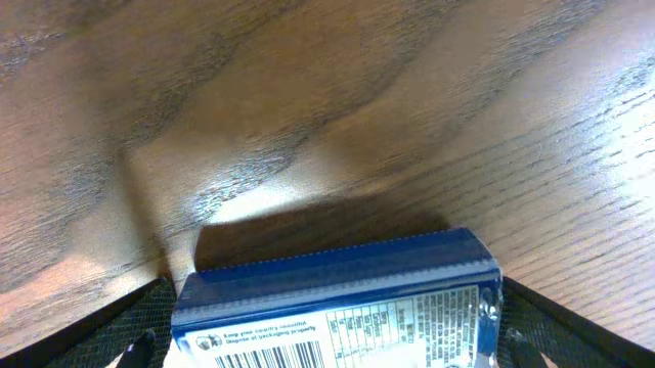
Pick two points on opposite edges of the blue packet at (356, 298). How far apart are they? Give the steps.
Actual span ~ 7.8 cm
Opposite edges: (179, 298), (500, 298)
Span in pixels = 500 - 179 = 321 px
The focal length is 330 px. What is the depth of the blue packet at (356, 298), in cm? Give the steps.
Distance = focal length * actual span / span in pixels = 330 * 7.8 / 321 = 8.0 cm
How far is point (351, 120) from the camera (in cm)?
7.7
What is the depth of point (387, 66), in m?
0.073
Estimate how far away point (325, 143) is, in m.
0.079
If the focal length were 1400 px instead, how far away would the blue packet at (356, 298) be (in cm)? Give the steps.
Distance = focal length * actual span / span in pixels = 1400 * 7.8 / 321 = 34.0 cm
